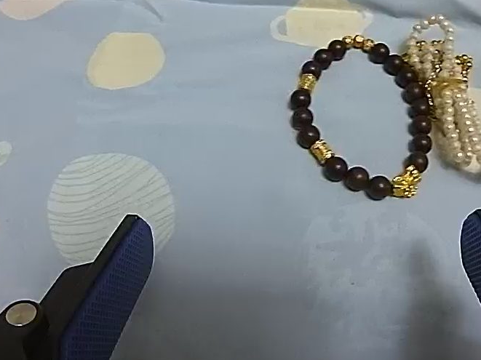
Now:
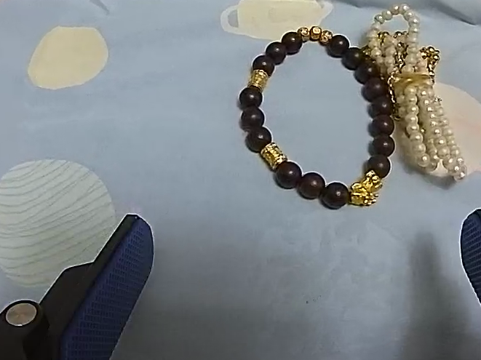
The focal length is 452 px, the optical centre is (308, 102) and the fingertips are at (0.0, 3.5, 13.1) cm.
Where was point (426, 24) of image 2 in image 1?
[460, 33]
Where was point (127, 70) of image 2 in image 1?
[183, 73]
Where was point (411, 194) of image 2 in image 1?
[447, 187]
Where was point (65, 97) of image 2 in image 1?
[123, 97]
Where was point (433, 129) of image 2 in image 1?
[467, 128]
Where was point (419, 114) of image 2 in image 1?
[454, 115]
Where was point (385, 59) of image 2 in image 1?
[423, 65]
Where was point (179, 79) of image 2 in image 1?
[233, 82]
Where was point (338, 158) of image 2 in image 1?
[379, 155]
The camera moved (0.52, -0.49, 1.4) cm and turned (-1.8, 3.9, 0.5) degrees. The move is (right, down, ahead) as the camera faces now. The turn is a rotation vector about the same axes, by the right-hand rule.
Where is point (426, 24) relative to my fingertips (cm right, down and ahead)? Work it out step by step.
Match in image 1: (460, 33)
Lens distortion: small
Without the rotation = (460, 33) rotated by (1.8, -3.9, -0.5) degrees = (427, 19)
Disparity in y = 19 - 24 = -5 px, too small to triangulate
Depth by eye ≈ 19.0 cm
Right of the camera ≈ 5.1 cm
Down from the camera ≈ -3.4 cm
Offset = (right, down, depth) - fingertips = (5.1, -3.4, 19.0) - (0.0, 3.5, 13.1) = (5.1, -6.9, 5.9) cm
Between the fingers? no
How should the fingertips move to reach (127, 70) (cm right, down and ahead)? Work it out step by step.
Match in image 1: (183, 73)
Lens distortion: too large to triangulate
Depth by eye ≈ 16.1 cm
Right of the camera ≈ -6.9 cm
Down from the camera ≈ -1.2 cm
Offset = (right, down, depth) - fingertips = (-6.9, -1.2, 16.1) - (0.0, 3.5, 13.1) = (-6.9, -4.7, 3.0) cm
Between the fingers? no
